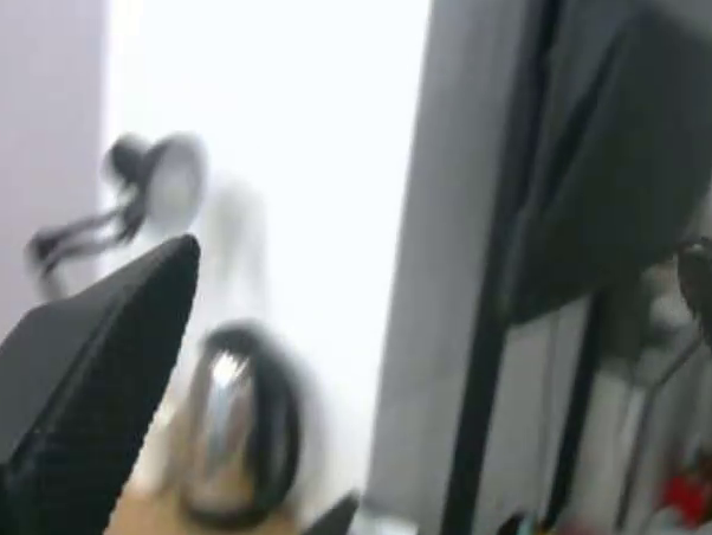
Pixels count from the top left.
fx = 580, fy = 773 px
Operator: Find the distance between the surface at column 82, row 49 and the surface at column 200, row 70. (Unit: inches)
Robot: 15.2 in
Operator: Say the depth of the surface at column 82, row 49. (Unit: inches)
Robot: 50.3 in
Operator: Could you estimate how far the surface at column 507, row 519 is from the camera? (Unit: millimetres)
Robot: 1213 mm
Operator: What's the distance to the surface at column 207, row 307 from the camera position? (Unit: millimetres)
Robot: 1124 mm
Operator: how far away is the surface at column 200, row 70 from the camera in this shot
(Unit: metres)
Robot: 1.068 m
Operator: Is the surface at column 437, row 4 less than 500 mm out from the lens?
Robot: nope
